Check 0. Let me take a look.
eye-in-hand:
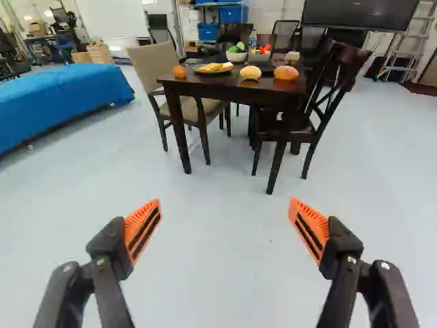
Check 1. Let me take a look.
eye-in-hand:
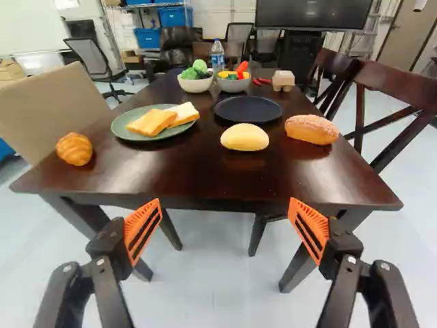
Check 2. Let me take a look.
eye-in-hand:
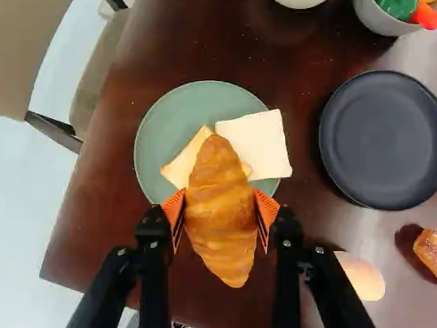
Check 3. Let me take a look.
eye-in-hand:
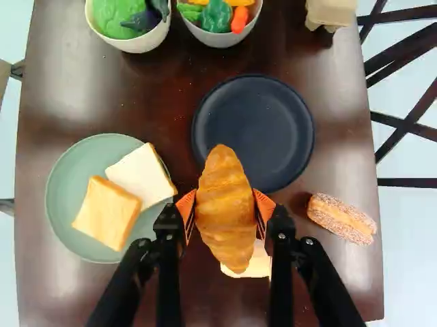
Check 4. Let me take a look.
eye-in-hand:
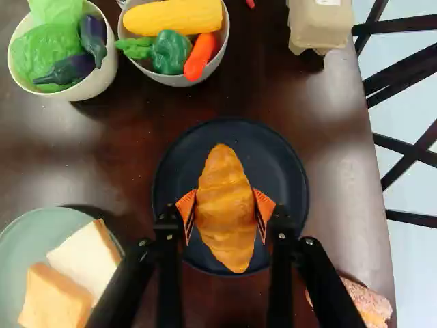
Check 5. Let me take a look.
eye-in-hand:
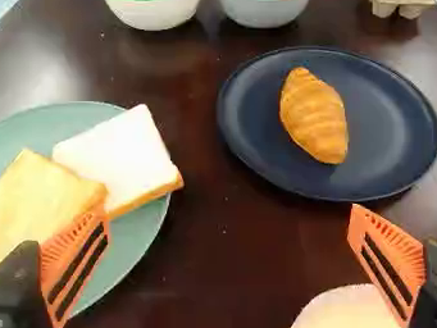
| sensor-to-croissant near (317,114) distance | 0.32 m |
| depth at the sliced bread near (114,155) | 0.31 m |
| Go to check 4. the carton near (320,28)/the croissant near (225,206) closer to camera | the croissant |
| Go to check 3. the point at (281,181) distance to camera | 0.34 m |
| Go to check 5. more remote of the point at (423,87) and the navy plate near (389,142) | the point at (423,87) |
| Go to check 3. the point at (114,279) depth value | 0.09 m |
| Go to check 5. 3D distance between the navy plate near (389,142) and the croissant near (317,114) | 0.10 m |
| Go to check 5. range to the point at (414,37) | 0.48 m |
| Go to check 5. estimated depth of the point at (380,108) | 0.38 m |
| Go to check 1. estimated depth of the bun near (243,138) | 0.38 m |
